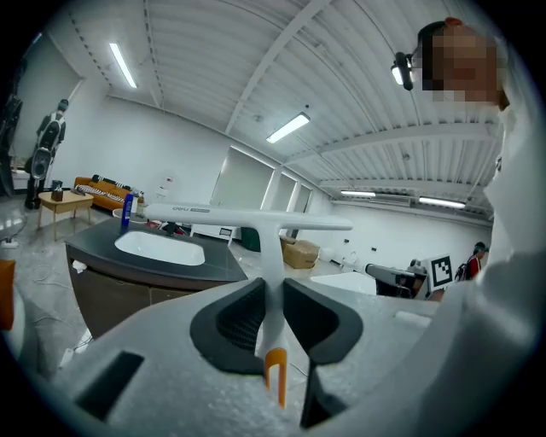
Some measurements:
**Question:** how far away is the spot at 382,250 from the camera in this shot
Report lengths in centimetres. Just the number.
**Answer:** 363.4

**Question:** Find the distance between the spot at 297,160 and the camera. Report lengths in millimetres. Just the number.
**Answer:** 3393

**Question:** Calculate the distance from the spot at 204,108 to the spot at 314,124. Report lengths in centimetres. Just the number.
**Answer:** 247.2

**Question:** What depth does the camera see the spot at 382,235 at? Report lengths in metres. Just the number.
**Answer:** 3.770

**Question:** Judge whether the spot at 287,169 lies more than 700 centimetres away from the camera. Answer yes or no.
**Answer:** No.

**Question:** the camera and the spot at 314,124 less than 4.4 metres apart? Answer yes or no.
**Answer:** Yes.

